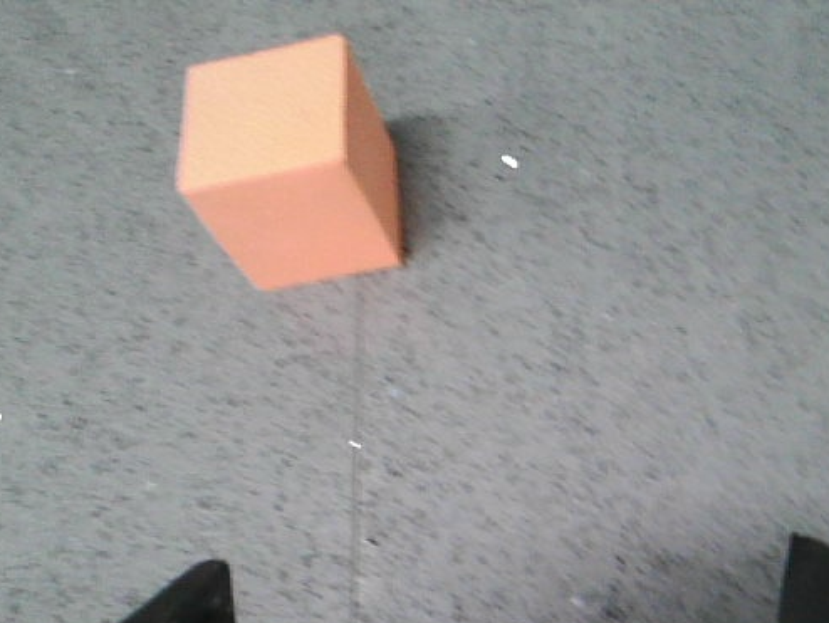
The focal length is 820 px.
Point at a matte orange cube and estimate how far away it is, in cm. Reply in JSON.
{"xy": [287, 163], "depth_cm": 27.9}
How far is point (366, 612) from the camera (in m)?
0.269
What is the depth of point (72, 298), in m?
0.350
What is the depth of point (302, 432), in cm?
30.2
